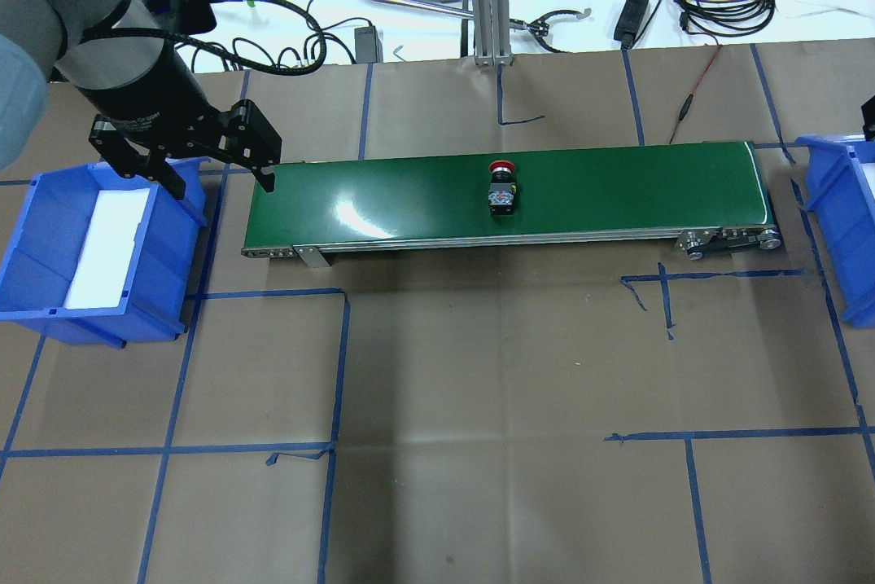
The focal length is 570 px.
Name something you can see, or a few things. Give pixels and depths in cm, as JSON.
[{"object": "black power adapter", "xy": [368, 43], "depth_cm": 120.9}, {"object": "red black wire pair", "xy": [687, 103], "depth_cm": 100.8}, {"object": "aluminium frame post", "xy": [491, 18], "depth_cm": 97.4}]
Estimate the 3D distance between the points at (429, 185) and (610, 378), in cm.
40.2
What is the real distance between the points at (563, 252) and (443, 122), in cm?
34.0
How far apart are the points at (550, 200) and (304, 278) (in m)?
0.41
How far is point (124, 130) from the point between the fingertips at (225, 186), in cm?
13.3
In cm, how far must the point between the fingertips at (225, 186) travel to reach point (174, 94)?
14.9
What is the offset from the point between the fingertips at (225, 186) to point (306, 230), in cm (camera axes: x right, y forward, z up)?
-1.1, 28.9, -1.2
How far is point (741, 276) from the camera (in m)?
0.87
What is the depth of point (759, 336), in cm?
83.0
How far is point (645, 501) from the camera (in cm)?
74.4
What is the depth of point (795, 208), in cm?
91.0
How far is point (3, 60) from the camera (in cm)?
27.7
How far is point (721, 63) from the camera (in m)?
1.04
